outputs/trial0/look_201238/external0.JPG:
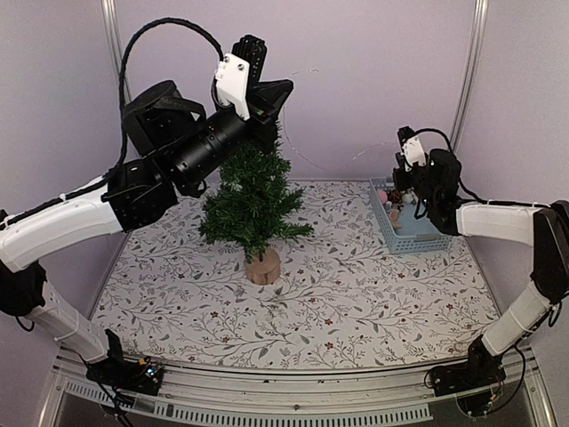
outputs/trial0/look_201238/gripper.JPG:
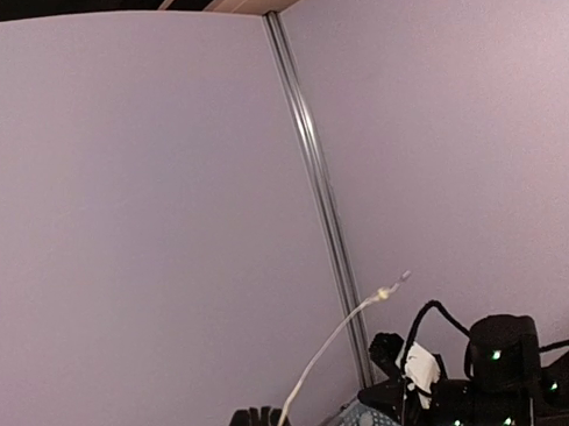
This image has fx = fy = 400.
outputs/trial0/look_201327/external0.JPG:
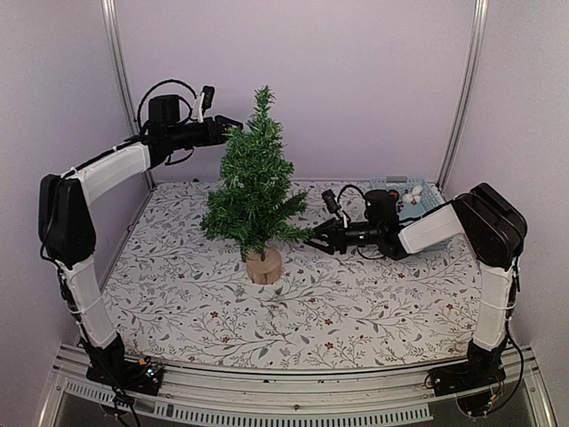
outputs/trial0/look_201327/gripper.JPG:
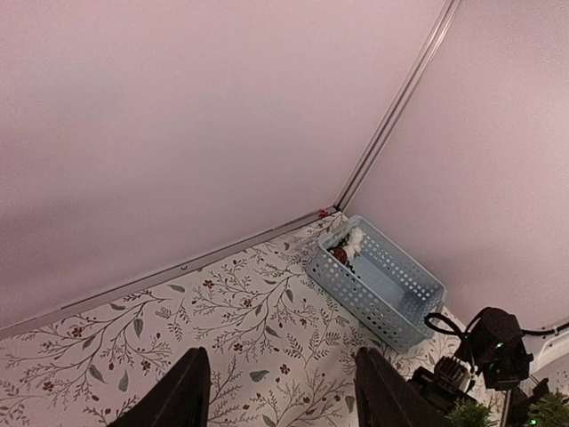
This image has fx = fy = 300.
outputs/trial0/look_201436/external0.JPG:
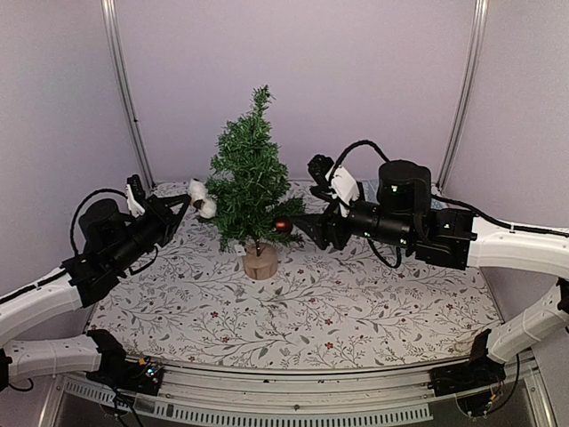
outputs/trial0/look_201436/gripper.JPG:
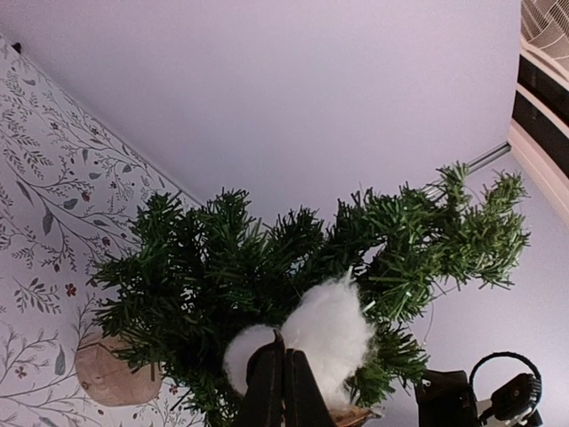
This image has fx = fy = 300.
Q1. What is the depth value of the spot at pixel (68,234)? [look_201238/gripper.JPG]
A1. Around 0.533m.

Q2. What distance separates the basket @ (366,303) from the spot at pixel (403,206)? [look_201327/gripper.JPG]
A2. Around 0.373m.

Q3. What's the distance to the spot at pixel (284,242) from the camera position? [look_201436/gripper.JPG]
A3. Around 0.260m.

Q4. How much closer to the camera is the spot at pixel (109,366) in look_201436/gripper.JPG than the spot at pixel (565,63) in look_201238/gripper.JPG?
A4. 0.231m.

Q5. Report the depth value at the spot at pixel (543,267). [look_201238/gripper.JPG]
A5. Around 0.584m.

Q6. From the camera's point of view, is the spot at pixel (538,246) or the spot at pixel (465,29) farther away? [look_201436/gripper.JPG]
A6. The spot at pixel (538,246).

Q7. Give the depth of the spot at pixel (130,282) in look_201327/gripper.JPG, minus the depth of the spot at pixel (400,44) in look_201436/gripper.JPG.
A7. -0.082m.

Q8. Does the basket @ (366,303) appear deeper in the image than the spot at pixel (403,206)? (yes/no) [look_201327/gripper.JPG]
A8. No.

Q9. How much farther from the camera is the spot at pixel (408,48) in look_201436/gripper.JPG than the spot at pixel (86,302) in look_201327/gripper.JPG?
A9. 0.158m.

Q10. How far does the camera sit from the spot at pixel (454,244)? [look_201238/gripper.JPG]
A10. Around 0.703m.

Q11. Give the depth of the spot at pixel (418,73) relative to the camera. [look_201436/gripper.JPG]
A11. Around 0.590m.

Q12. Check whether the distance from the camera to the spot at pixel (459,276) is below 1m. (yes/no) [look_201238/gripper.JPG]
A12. Yes.

